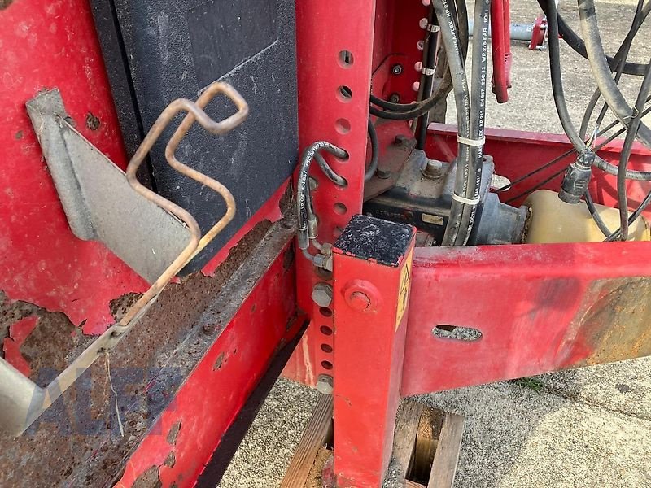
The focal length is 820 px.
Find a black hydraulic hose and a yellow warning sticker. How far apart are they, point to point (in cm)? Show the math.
Black hydraulic hose: at (304, 185), depth: about 136.6 cm
Yellow warning sticker: at (404, 288), depth: about 134.8 cm
Offset across the image: about 23.9 cm
Depth offset = 136.6 - 134.8 = 1.8 cm
Total distance = sqrt(offset across the image^2 + depth offset^2) = sqrt(23.9^2 + 1.8^2) = 24.0 cm
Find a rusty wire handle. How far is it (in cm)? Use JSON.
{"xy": [188, 172], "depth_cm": 93.6}
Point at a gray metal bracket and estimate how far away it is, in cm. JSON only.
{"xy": [103, 194], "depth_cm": 104.7}
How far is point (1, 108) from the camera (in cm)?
95.9
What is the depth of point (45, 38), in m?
0.982
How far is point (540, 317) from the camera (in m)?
1.446
